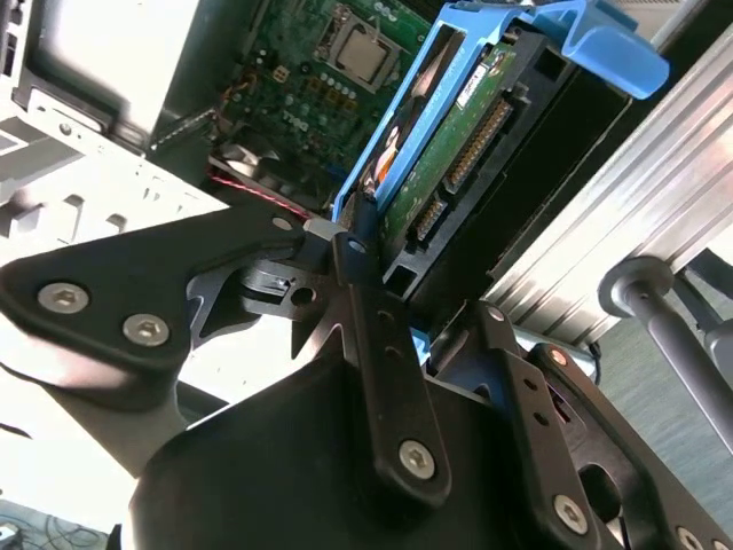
> Any idea how far the disk at 458,138 is from the surface at 144,139?
25.6cm
> What distance is the disk at 458,138 from the camera at?
12.0cm
> How distant is the surface at 199,244 from the surface at 482,196?
6.8cm
> When you look at this picture and think about how far things are from the camera, which would you say is nearer, the surface at 482,196 or the surface at 321,77?
the surface at 482,196
